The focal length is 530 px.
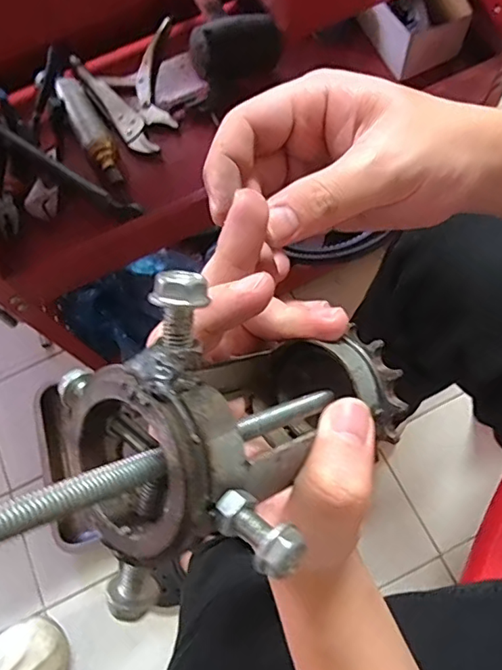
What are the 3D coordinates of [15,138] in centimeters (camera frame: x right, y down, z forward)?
(-28.8, -24.1, 64.6)

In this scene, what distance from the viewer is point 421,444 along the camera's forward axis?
86.2 centimetres

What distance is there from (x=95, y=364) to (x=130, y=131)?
333mm

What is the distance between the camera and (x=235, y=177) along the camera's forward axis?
19.8 cm

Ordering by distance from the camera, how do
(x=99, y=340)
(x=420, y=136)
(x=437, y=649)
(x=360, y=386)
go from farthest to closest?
(x=99, y=340)
(x=437, y=649)
(x=420, y=136)
(x=360, y=386)

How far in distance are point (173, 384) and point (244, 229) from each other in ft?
0.228

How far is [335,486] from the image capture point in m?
0.143

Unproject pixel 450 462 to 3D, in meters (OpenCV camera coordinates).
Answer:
(0.323, 0.207, 0.855)

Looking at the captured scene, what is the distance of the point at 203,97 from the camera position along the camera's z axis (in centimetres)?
67.1

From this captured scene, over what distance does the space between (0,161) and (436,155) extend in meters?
0.601

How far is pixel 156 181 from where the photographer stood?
0.672 m

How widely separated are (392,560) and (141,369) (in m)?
0.793

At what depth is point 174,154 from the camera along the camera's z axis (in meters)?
0.666

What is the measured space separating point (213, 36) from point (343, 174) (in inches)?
20.11

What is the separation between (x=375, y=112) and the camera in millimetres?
205

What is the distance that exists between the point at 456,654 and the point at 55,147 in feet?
2.213

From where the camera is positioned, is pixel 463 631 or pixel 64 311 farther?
pixel 64 311

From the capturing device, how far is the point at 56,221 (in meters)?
0.643

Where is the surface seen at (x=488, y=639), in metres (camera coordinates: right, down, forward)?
(0.162, 0.207, 0.359)

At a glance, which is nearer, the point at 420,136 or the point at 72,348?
the point at 420,136

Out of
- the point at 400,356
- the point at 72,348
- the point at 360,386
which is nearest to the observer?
the point at 360,386

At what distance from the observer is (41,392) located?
888mm
